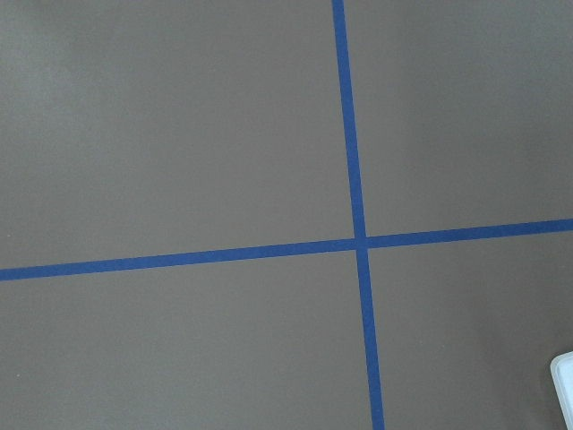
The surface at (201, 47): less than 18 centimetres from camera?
no
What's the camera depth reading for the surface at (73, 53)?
Somewhere near 37.5 centimetres.
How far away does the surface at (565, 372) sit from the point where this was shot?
Estimated at 33.7 centimetres.
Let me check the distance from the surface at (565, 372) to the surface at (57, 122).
Looks like 48.3 centimetres.
